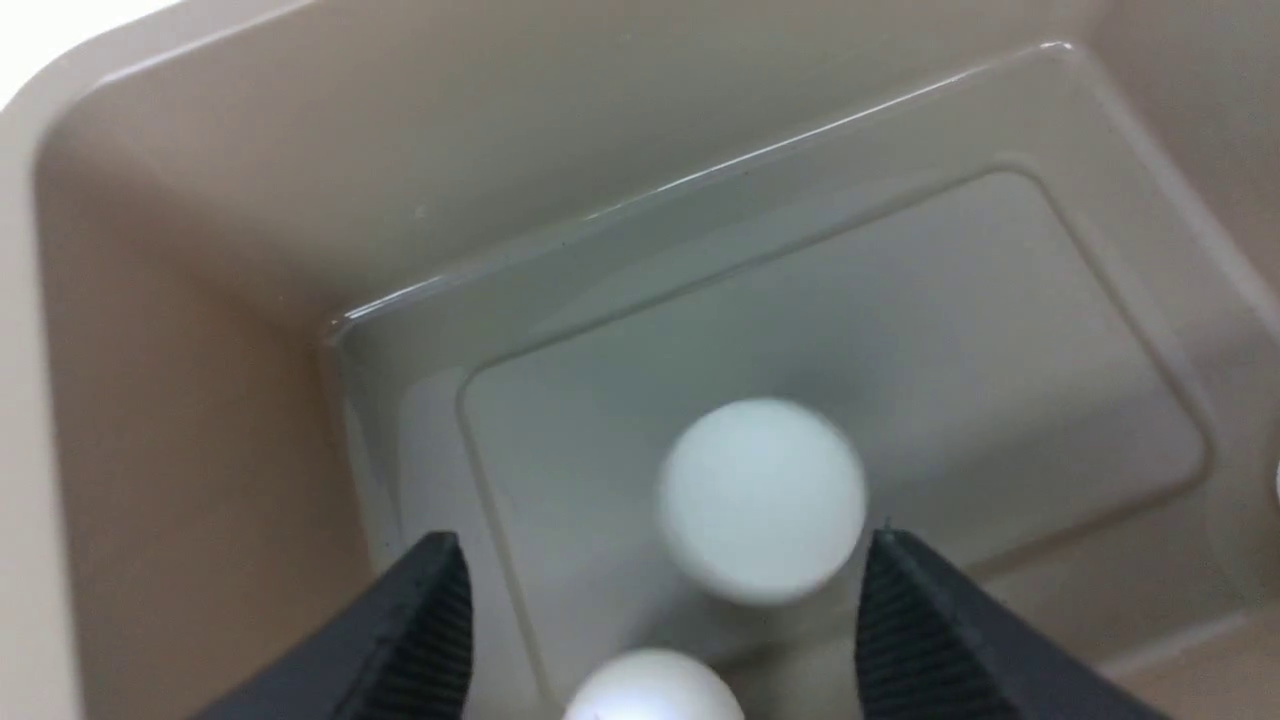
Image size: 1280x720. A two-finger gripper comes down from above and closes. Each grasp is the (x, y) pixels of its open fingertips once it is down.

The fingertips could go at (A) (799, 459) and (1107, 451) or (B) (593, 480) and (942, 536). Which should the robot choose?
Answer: B

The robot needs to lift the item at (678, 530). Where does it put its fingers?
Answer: [[626, 518], [900, 523]]

